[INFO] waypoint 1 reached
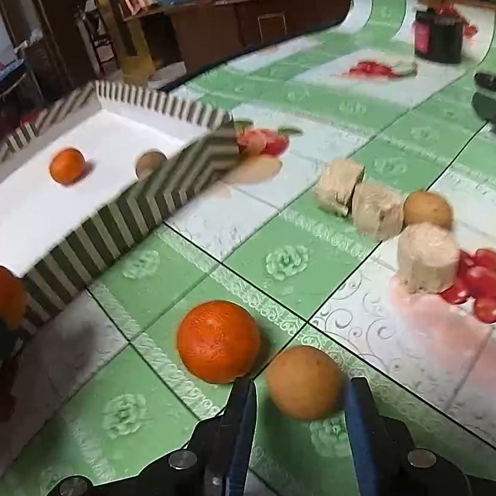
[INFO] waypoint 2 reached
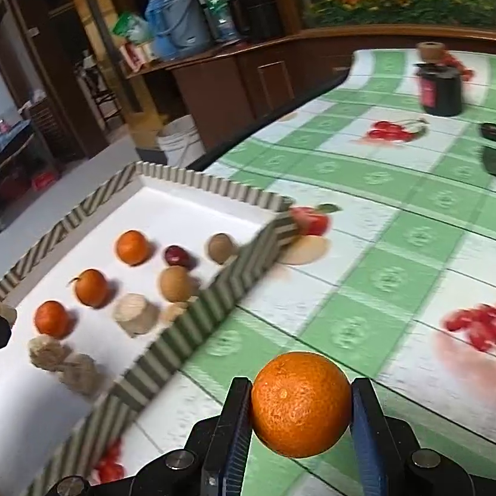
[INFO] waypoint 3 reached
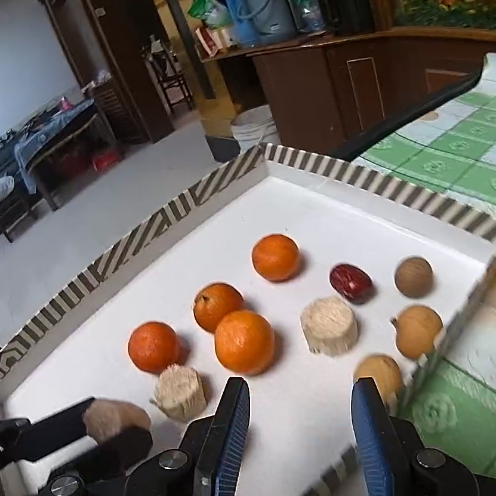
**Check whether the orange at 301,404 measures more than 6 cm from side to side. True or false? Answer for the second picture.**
false

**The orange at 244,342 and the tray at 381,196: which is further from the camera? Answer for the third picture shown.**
the tray

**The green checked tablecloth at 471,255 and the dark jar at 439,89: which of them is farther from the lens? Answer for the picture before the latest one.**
the dark jar

